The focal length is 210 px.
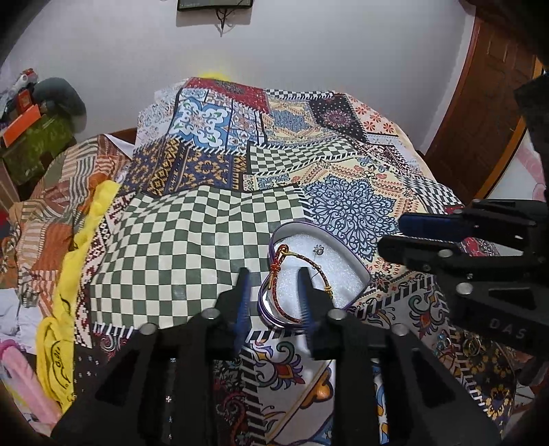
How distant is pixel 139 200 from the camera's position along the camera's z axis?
249mm

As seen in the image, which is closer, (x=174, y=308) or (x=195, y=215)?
(x=174, y=308)

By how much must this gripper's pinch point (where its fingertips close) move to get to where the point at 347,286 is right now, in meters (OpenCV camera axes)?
(0.064, 0.023, 0.042)

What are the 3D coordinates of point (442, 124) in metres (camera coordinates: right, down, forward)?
(1.634, -0.944, 1.404)

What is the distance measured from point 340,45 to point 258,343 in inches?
59.79

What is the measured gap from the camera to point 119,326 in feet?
0.48

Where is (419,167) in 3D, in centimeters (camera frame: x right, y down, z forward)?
(40.8, -15.0, 48.1)

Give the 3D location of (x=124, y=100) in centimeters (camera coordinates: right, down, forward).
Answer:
(-93.6, -75.0, 89.5)

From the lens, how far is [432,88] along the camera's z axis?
3.974 ft

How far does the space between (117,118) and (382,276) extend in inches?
60.95

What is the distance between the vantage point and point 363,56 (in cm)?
101.0

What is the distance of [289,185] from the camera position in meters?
0.30

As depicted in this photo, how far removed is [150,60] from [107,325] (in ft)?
4.33

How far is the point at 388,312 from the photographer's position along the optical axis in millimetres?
160

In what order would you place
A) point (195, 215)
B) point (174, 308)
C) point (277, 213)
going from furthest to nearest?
point (277, 213) > point (195, 215) > point (174, 308)

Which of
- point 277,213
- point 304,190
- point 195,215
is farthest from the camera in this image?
point 304,190

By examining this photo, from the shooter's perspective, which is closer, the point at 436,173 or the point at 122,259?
the point at 122,259

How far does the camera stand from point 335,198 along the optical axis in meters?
0.26

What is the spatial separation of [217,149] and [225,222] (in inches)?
7.92

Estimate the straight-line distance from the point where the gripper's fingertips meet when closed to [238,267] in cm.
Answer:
8.1

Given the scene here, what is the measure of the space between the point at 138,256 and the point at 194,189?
117mm

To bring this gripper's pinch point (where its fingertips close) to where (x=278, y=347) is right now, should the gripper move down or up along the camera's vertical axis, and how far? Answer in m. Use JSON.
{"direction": "down", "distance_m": 0.074}

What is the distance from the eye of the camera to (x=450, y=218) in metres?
0.10

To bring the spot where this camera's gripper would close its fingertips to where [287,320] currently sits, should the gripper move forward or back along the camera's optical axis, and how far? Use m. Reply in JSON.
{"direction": "forward", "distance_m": 0.024}

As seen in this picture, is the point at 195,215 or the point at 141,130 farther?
the point at 141,130

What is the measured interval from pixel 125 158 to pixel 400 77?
1.85 meters

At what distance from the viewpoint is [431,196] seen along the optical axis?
0.29 metres
